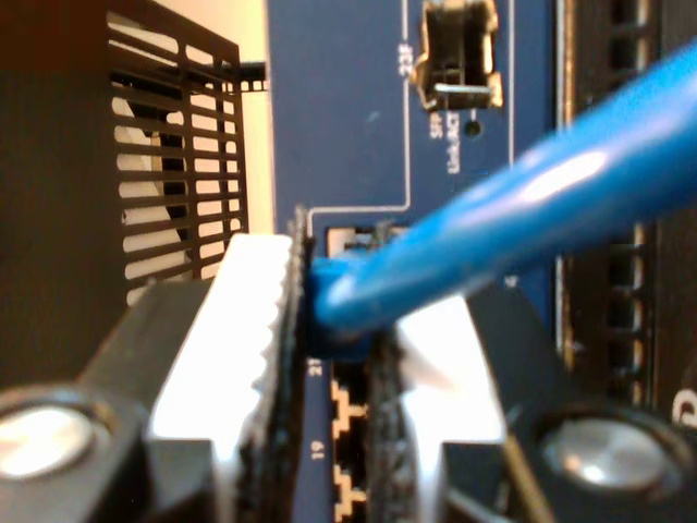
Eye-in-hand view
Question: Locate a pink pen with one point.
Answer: I don't see a pink pen.

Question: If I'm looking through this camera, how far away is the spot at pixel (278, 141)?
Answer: 0.102 meters

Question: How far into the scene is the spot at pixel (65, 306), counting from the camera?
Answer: 0.291 meters

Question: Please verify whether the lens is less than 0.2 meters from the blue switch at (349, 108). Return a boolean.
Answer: true

